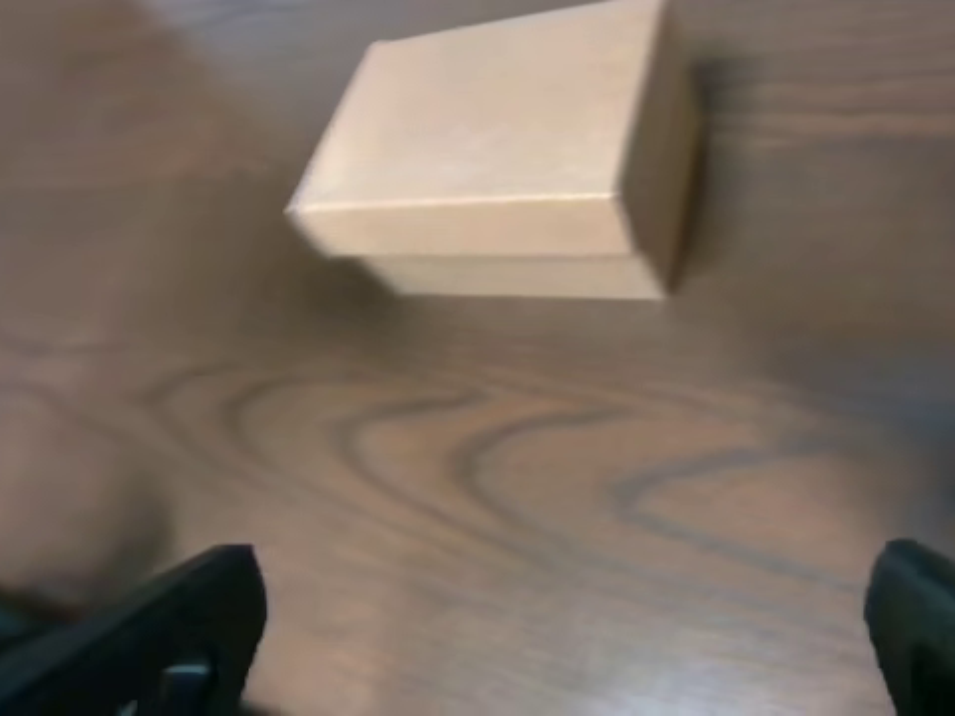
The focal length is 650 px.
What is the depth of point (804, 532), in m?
0.292
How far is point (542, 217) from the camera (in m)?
0.308
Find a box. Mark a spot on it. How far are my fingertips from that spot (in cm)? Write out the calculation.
Where the fingertips would meet: at (559, 592), depth ≈ 9.5 cm
Box: at (498, 178), depth ≈ 31.0 cm
Ahead = object depth - fingertip depth = 31.0 - 9.5 = 21.5 cm
Right of the fingertips ≈ -3.0 cm
Down from the fingertips ≈ -12.0 cm
Total distance = sqrt(ahead^2 + right^2 + down^2) = sqrt(21.5^2 + (-3.0)^2 + (-12.0)^2) = 24.8 cm
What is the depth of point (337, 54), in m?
0.616
